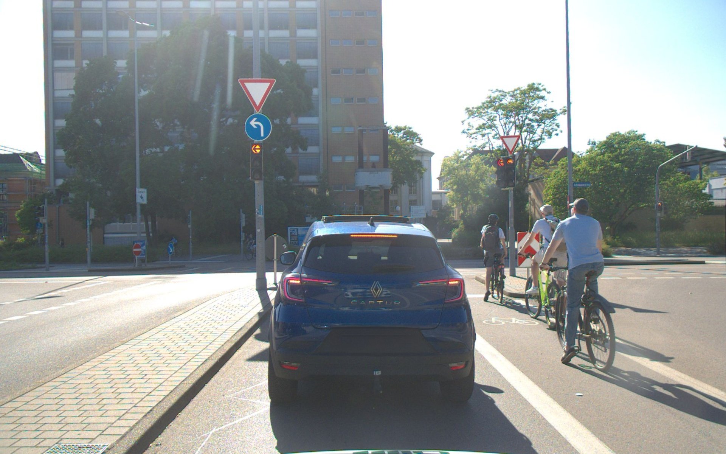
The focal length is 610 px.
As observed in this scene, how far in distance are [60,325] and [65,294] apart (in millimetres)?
6620

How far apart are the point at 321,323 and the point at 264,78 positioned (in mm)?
10090

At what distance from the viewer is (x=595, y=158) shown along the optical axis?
44170mm

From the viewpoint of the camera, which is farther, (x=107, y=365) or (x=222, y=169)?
(x=222, y=169)

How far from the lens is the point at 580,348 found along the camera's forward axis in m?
6.92

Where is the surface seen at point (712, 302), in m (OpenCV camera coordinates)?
(6.82, 1.50, 12.13)

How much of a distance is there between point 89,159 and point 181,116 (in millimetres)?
8150

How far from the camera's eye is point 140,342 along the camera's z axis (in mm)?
7378

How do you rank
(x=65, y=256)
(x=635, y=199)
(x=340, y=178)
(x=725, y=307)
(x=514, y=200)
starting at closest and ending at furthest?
(x=725, y=307), (x=514, y=200), (x=635, y=199), (x=65, y=256), (x=340, y=178)

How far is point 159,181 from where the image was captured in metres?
48.3

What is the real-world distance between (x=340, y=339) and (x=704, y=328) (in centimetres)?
702

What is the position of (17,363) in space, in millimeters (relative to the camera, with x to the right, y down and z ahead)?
(-4069, 1550, 7068)

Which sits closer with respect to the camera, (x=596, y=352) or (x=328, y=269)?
(x=328, y=269)

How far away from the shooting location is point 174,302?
12828 mm

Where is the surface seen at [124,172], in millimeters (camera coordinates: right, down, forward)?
(-19547, -3905, 48942)

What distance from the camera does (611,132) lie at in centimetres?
4666

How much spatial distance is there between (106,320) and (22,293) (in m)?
7.85

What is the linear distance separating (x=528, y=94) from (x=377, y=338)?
6747cm

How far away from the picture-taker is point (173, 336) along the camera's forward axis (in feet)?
25.4

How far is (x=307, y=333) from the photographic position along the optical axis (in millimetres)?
4808

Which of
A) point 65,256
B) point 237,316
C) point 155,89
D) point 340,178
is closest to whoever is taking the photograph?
point 237,316

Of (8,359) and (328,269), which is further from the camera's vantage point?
(8,359)

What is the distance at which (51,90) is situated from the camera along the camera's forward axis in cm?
7757
